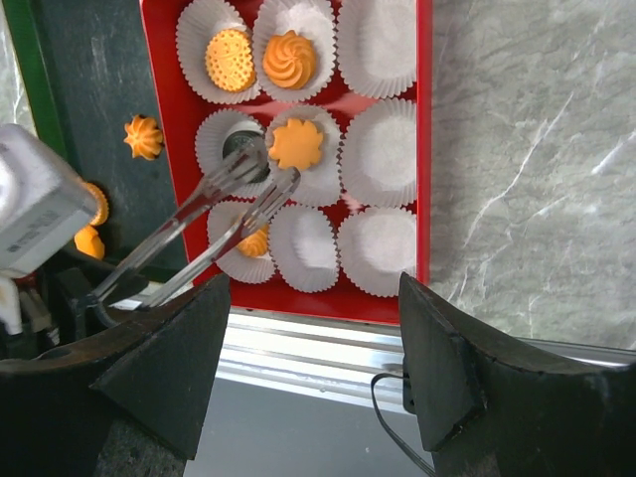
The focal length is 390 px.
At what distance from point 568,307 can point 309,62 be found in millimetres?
279

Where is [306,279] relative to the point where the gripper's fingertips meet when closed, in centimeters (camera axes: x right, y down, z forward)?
(-1.2, 2.1, 20.6)

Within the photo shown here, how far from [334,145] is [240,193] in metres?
0.094

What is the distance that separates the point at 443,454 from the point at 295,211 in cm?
26.2

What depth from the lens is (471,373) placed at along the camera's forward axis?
72 millimetres

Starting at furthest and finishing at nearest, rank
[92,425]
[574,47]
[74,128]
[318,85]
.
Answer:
1. [74,128]
2. [318,85]
3. [574,47]
4. [92,425]

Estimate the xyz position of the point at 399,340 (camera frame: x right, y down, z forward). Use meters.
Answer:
(0.070, 0.098, 0.365)

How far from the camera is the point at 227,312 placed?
0.147m

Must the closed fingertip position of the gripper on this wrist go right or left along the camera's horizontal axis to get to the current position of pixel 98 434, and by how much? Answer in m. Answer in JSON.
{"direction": "left", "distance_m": 0.034}

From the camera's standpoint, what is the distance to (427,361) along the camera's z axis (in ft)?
0.335

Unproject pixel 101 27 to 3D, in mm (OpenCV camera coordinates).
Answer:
(-212, -198, 366)

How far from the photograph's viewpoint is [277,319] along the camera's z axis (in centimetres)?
40.5

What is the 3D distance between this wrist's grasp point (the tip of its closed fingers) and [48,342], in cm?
13.4

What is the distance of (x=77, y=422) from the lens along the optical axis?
2.38 inches

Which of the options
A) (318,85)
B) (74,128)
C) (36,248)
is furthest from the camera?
(74,128)

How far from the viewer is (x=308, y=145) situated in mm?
319

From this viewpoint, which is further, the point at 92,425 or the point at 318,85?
the point at 318,85

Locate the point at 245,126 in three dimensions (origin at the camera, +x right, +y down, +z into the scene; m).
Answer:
(-0.069, -0.095, 0.337)

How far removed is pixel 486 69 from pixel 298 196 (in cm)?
17.0

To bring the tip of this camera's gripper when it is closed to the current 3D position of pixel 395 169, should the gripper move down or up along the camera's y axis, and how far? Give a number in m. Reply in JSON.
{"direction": "up", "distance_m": 0.072}

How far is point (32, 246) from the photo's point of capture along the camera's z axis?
149mm

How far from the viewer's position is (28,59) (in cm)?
39.1

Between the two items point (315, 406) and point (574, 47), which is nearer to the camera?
point (574, 47)

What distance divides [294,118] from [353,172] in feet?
0.209

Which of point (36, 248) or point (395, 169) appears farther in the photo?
point (395, 169)

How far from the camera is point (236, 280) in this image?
37.3 centimetres

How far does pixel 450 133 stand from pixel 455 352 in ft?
0.808
